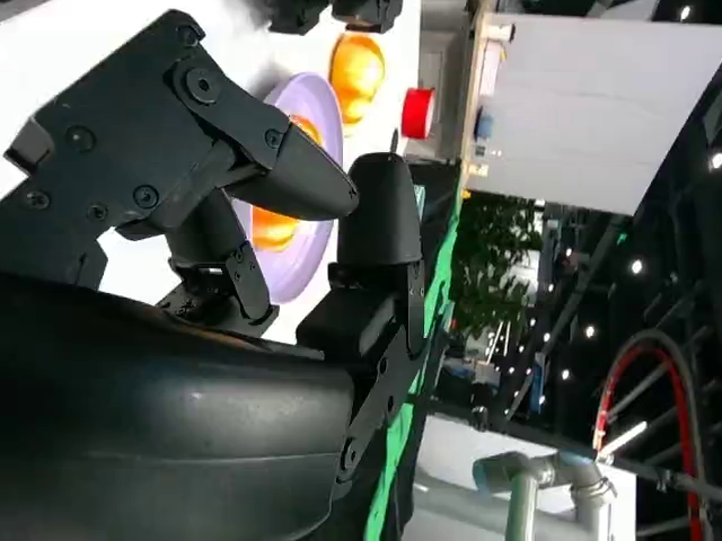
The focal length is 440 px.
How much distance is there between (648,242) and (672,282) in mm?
490

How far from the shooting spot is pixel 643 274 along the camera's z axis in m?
4.176

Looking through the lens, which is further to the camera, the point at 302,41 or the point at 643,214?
the point at 643,214

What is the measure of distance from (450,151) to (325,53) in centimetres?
184.6

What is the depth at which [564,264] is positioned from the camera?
4420 mm

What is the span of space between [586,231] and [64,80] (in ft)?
15.512

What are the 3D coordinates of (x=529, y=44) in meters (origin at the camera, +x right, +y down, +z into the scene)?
(0.715, -0.982, 1.864)

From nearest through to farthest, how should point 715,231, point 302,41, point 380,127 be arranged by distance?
point 302,41 < point 380,127 < point 715,231

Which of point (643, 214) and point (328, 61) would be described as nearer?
point (328, 61)

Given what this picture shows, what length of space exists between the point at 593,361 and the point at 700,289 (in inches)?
57.20

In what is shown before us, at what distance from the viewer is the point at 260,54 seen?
1.029ft

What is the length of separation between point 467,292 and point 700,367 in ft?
5.973

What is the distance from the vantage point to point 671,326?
366.1cm

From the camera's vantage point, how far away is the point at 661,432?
382.9cm

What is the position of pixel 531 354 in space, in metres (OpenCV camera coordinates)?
(1.834, 0.862, 4.746)

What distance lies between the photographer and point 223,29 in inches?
10.47

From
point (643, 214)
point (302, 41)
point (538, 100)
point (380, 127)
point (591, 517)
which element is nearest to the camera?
point (302, 41)

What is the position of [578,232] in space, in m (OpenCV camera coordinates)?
(2.123, -0.412, 4.313)

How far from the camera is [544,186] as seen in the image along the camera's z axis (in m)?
2.457

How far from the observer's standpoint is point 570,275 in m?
4.430

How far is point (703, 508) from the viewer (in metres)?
2.625

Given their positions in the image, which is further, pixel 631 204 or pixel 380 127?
pixel 631 204

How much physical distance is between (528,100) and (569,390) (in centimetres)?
364.8
